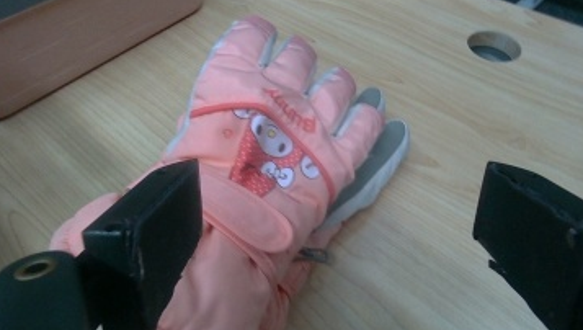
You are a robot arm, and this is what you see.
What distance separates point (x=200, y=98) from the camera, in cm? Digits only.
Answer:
17.8
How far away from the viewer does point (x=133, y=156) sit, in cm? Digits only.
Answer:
27.6
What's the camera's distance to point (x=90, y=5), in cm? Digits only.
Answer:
30.1
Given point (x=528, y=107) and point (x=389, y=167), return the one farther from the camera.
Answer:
point (x=528, y=107)
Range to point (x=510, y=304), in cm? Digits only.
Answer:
19.8
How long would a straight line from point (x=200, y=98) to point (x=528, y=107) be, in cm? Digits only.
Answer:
26.6
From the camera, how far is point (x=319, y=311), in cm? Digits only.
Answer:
20.2
